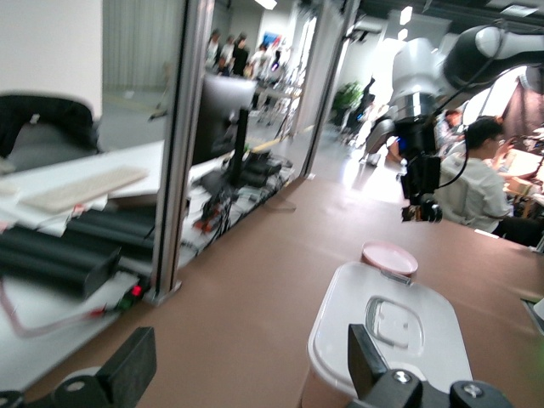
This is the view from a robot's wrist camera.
[request] Is it point (9, 300) or point (495, 247) that's closer to the camera?
[reply] That would be point (9, 300).
[request] Roughly how far is point (507, 62) from point (371, 225) in the actual scene? Give it in mm.
[reply] 842 mm or so.
[request] How distant is point (153, 283) from point (243, 240)? Give it in mm.
[reply] My estimate is 360 mm.
